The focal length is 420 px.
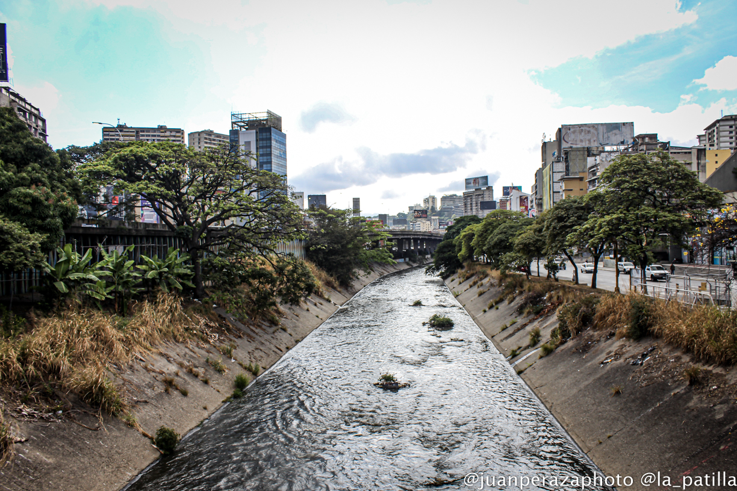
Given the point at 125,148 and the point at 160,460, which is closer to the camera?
the point at 160,460

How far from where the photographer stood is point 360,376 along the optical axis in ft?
78.8

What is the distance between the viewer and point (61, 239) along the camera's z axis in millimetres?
18766

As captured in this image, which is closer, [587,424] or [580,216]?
[587,424]

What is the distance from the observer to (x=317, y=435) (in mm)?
16719

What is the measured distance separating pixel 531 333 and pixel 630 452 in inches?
549

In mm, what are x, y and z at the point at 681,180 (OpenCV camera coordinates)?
(17604, -3643, 23812)

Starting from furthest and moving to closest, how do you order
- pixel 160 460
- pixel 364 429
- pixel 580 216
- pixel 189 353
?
1. pixel 580 216
2. pixel 189 353
3. pixel 364 429
4. pixel 160 460

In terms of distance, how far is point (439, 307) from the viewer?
50281mm

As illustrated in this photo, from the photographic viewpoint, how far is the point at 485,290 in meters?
49.4

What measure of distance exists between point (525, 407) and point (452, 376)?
5.14m

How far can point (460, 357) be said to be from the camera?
2788cm

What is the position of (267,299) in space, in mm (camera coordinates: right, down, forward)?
(-6965, 3699, 29047)

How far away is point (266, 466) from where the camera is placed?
14.4 m

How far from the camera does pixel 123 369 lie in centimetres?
1652

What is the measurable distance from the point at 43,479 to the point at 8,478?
80 centimetres

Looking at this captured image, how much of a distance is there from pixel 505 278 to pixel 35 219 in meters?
40.5

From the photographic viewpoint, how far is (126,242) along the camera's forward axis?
2698cm

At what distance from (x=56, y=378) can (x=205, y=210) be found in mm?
16009

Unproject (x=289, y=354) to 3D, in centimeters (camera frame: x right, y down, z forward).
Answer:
(-550, 764, 2959)

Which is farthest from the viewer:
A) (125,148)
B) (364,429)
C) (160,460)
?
(125,148)

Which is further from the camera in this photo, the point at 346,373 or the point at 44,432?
the point at 346,373

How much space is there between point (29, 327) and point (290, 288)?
15.3 metres
